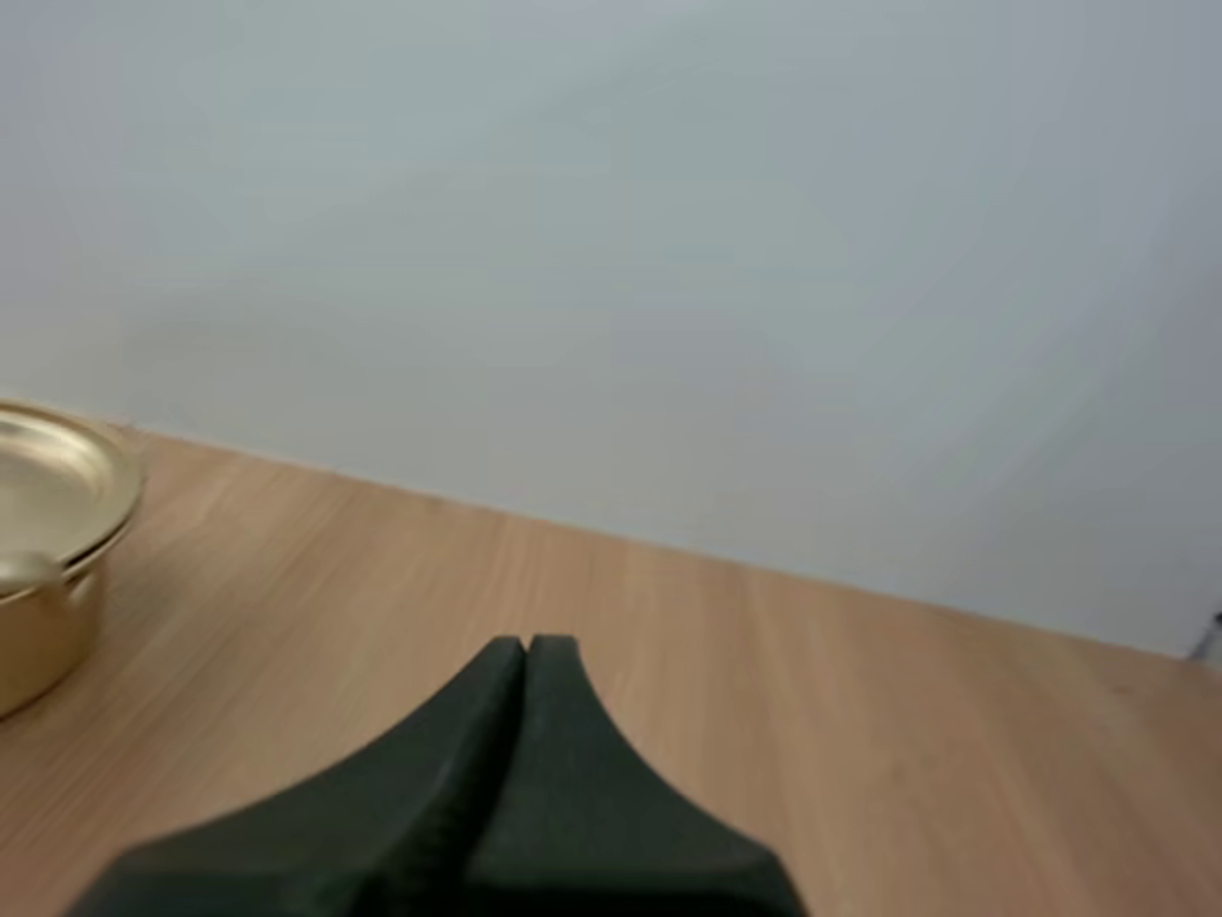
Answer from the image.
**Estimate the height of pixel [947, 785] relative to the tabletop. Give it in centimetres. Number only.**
0.0

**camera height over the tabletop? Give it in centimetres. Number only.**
24.7

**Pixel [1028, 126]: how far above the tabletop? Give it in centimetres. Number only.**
29.4

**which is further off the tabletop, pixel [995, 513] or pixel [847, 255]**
pixel [847, 255]

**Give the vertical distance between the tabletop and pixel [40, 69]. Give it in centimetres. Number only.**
20.1

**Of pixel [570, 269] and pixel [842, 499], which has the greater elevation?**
pixel [570, 269]

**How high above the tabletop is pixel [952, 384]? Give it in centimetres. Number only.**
15.2

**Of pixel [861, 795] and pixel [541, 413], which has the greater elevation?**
pixel [541, 413]

